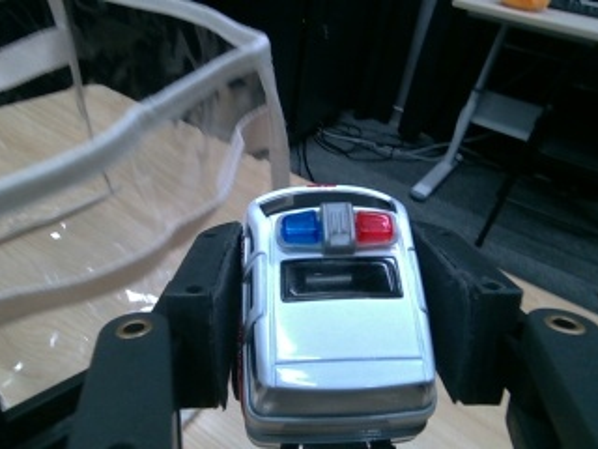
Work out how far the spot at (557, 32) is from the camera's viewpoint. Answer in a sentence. Relative to the camera, the spot at (557, 32) sits at a depth of 115 cm.
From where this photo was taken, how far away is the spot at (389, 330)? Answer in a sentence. Relative to the camera, the spot at (389, 330) sits at a depth of 8 cm.
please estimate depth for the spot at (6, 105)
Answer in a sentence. In this image, the depth of the spot at (6, 105) is roughly 55 cm.
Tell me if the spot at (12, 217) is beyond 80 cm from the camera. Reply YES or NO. NO
